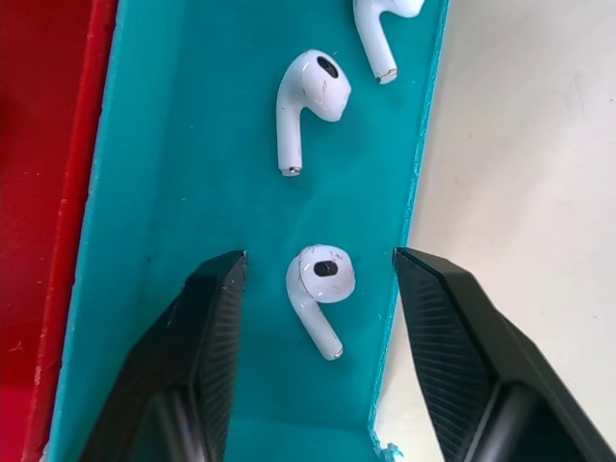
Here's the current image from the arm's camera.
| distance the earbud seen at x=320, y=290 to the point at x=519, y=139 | 8.7 cm |
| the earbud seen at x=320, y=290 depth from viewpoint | 11.2 cm |
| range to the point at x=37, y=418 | 7.6 cm |
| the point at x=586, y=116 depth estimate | 13.1 cm |
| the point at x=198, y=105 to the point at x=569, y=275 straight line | 13.9 cm |
